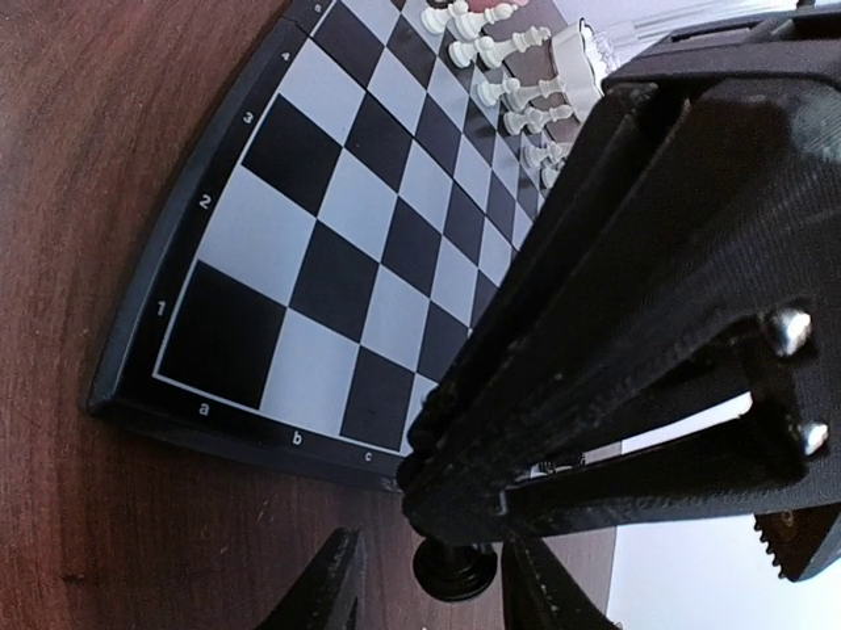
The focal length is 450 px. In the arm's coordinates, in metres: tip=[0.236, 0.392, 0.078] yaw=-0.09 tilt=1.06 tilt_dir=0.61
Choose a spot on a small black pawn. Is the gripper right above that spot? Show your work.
Small black pawn: pixel (454, 574)
Spot straight below the gripper: (434, 549)
Error right in the picture ≈ -0.004 m
Error up in the picture ≈ -0.003 m
Picture right, in the arm's axes = (cos(yaw), sin(yaw)) = (cos(-0.09), sin(-0.09)) = (0.996, -0.090)
Picture up, in the arm's axes = (-sin(yaw), cos(yaw)) = (0.090, 0.996)
Move = error right × picture right + error up × picture up = -0.004 × (0.996, -0.090) + (-0.003) × (0.090, 0.996) = (-0.004, -0.003) m
Target = tip + move = (0.236, 0.392) + (-0.004, -0.003) = (0.232, 0.389) m
Length of the move = √((-0.004)² + (-0.003)²) = 0.005 m
Lined up (within 0.02 m)? 0.005 < 0.02, so yes
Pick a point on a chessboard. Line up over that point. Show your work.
Chessboard: pixel (355, 204)
Spot straight below the gripper: (434, 549)
Error right in the picture ≈ 0.020 m, ignoring height (the point only appears left of the landing spot because of the viewpoint)
Error up in the picture ≈ 0.102 m
Picture right, in the arm's axes = (cos(yaw), sin(yaw)) = (cos(-0.09), sin(-0.09)) = (0.996, -0.090)
Picture up, in the arm's axes = (-sin(yaw), cos(yaw)) = (0.090, 0.996)
Move = error right × picture right + error up × picture up = 0.020 × (0.996, -0.090) + 0.102 × (0.090, 0.996) = (0.029, 0.100) m
Target = tip + move = (0.236, 0.392) + (0.029, 0.100) = (0.265, 0.492) m
Length of the move = √(0.029² + 0.100²) = 0.104 m
Lined up to begin with (within 0.02 m)? 0.104 ≥ 0.02, so no
